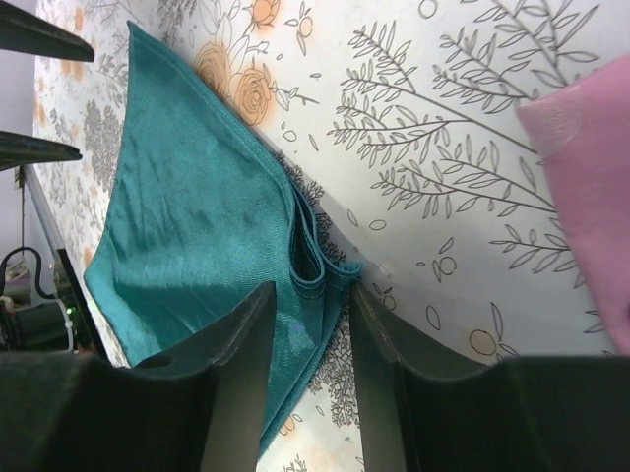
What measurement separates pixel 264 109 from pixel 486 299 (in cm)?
12.7

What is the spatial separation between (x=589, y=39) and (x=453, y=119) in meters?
0.04

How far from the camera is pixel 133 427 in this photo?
4.3 cm

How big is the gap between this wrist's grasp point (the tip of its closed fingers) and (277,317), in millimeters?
45

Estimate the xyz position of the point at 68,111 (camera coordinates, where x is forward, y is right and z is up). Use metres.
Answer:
(0.404, -0.261, 0.136)

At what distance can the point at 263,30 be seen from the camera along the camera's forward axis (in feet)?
0.57

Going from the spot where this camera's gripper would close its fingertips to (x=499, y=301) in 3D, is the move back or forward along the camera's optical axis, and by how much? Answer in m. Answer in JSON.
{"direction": "back", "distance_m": 0.032}

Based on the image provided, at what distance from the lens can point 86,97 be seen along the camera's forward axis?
0.36 m

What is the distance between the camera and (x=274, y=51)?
17.2cm

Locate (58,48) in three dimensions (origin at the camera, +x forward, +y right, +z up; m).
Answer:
(0.167, -0.112, 0.084)

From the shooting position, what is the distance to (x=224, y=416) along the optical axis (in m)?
0.07

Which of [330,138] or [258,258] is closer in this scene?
[330,138]

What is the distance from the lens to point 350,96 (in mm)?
146

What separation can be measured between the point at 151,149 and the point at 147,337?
150 millimetres

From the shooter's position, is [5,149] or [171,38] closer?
[5,149]

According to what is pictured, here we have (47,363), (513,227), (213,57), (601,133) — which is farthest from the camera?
(213,57)

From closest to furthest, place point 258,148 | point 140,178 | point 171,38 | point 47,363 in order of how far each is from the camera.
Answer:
point 47,363 < point 258,148 < point 171,38 < point 140,178

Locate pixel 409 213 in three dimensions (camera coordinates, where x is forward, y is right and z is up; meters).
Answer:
(0.135, 0.033, 0.009)

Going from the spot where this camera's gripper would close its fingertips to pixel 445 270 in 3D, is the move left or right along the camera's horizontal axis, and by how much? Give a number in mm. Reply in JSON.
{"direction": "right", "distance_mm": 44}

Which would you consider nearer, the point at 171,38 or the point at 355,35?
the point at 355,35

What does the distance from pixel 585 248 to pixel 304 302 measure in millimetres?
106

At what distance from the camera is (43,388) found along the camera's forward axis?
3.2 centimetres

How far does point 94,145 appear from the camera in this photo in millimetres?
357

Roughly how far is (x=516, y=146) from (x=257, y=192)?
0.386 feet

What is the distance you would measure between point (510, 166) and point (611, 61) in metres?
0.03

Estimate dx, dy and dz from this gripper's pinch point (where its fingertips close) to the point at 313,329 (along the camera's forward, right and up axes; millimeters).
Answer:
(21, 1, -20)

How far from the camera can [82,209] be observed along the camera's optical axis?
1.351 ft
